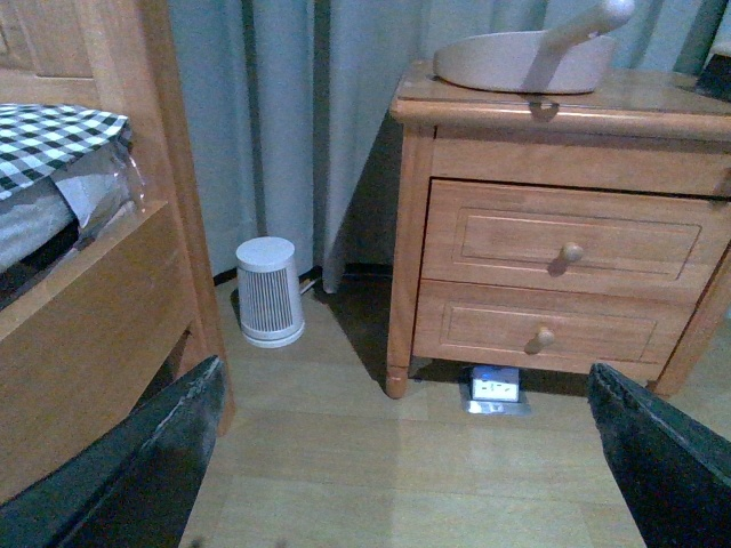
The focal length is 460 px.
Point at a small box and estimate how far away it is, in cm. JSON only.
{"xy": [495, 387], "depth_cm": 78.7}
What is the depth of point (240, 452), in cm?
70.7
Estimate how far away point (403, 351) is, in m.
0.72
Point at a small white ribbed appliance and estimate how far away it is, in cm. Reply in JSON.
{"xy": [271, 290], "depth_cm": 86.2}
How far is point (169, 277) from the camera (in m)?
0.51
